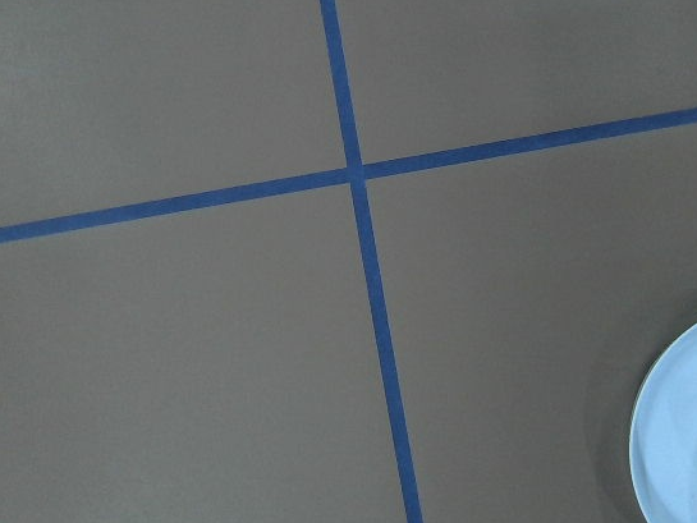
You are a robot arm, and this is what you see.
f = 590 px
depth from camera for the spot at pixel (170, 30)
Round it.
approximately 0.39 m
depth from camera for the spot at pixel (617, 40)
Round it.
approximately 0.38 m
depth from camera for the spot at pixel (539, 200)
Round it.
approximately 0.38 m
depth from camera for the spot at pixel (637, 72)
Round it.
approximately 0.38 m
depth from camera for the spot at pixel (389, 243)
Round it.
approximately 0.38 m
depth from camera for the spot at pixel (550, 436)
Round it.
approximately 0.38 m
